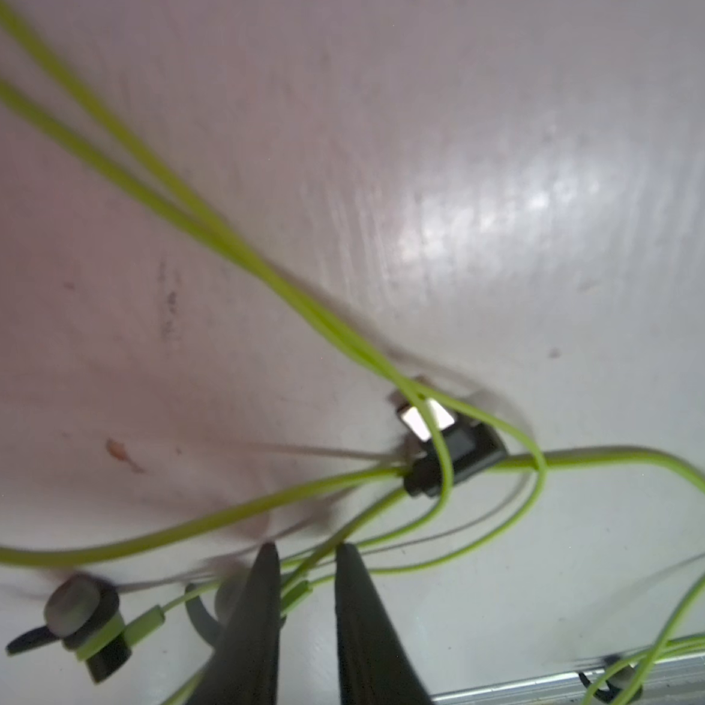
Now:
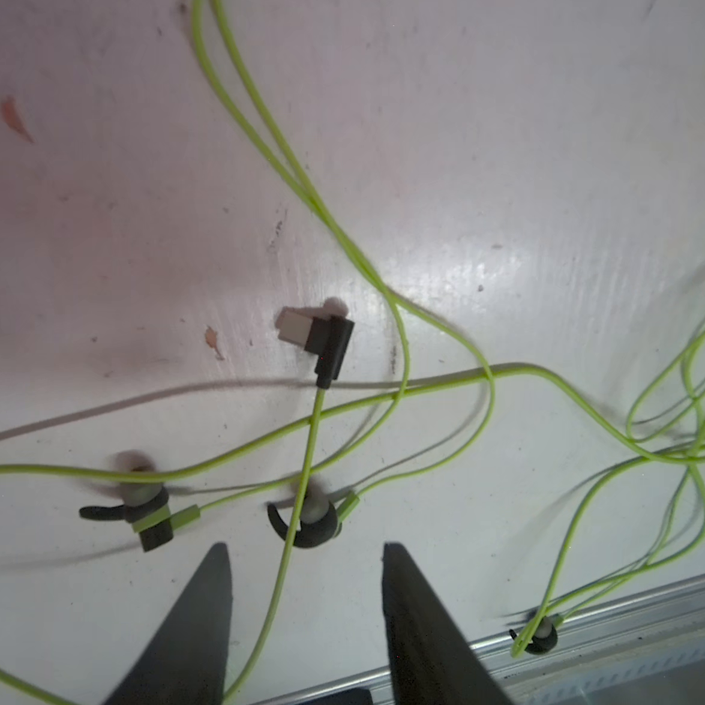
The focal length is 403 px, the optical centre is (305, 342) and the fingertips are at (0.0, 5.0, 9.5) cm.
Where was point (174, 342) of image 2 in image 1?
[62, 458]
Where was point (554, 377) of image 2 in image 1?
[677, 464]
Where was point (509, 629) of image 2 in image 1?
[576, 669]
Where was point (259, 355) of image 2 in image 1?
[195, 463]
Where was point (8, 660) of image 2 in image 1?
out of view
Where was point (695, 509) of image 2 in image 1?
out of view
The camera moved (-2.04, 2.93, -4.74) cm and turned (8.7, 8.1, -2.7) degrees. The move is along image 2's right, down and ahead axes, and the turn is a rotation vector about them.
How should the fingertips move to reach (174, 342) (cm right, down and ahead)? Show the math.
In image 1: (62, 458)
Lens distortion: small
Corrected for the turn = (62, 458) rotated by (-8.7, -8.1, 2.7) degrees = (-50, 530)
Parallax in x = -50 − 174 = -224 px
Pixels from centre = -50 − 305 = -355 px
Depth = (focal length × move right − pixels from centre × move ahead) / parallax = (403 × (-2.04) − (-355) × (-4.74)) / (-224) = (-822.12 − 1682.7) / (-224) = -2504.82 / (-224) = 11.2 cm
Right of the camera = (x − centre x) × depth / focal length = (174 − 305) × 11.2 / 403 = -3.6 cm
Down from the camera = (y − centre y) × depth / focal length = (342 − 342) × 11.2 / 403 = 0.0 cm
Offset = (right, down, depth) − fingertips = (-3.6, 0.0, 11.2) − (0.0, 5.0, 9.5) = (-3.6, -5.0, 1.7) cm
Would closing now pinch that exact spot? no
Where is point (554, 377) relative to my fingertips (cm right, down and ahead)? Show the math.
In image 1: (677, 464)
Lens distortion: small
Corrected for the turn = (677, 464) rotated by (-8.7, -8.1, 2.7) degrees = (594, 532)
Parallax in y = 532 − 377 = 155 px
Pixels from centre = 532 − 342 = 190 px
Depth = (focal length × move down − pixels from centre × move ahead) / parallax = (403 × 2.93 − 190 × (-4.74)) / 155 = (1180.79 − (-900.6)) / 155 = 2081.39 / 155 = 13.4 cm
Right of the camera = (x − centre x) × depth / focal length = (554 − 305) × 13.4 / 403 = 8.3 cm
Down from the camera = (y − centre y) × depth / focal length = (377 − 342) × 13.4 / 403 = 1.2 cm
Offset = (right, down, depth) − fingertips = (8.3, 1.2, 13.4) − (0.0, 5.0, 9.5) = (8.3, -3.8, 3.9) cm
Would closing now pinch that exact spot? no
